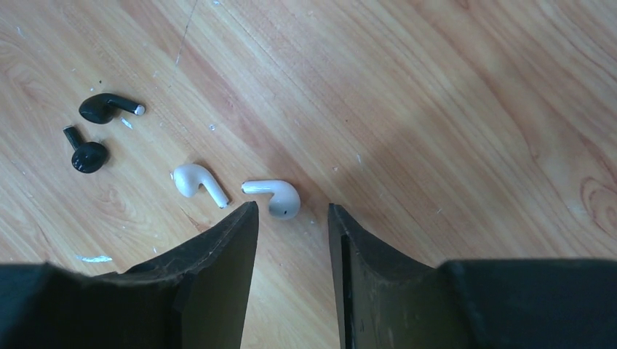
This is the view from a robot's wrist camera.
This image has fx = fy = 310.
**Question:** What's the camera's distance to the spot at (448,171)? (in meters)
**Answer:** 0.132 m.

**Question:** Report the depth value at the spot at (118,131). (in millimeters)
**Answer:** 175 mm.

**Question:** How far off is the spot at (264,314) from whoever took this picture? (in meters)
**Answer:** 0.184 m.

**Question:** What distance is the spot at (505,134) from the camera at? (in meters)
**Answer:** 0.122 m.

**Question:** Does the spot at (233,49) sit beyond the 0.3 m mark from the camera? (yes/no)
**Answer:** No.

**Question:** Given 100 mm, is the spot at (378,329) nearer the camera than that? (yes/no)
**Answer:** Yes.

